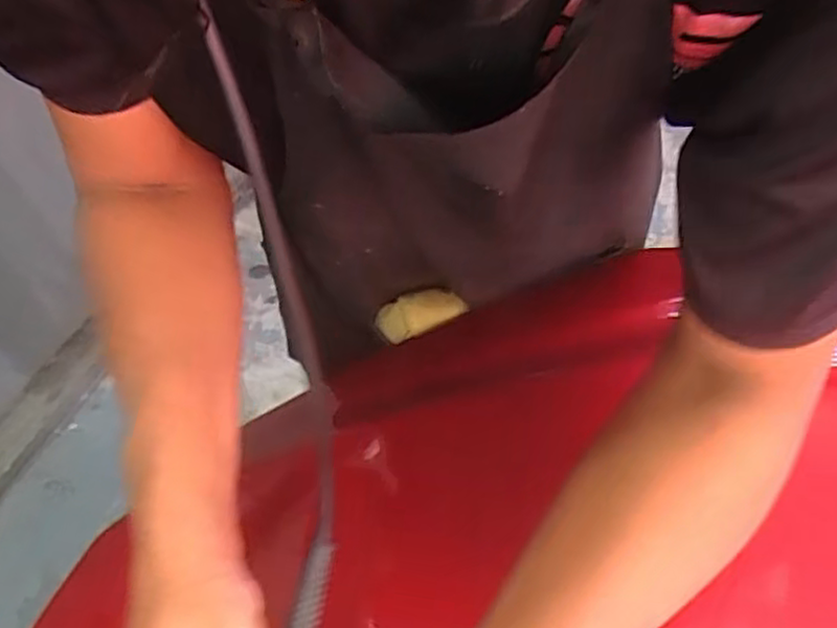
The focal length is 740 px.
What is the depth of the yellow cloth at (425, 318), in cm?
67.6
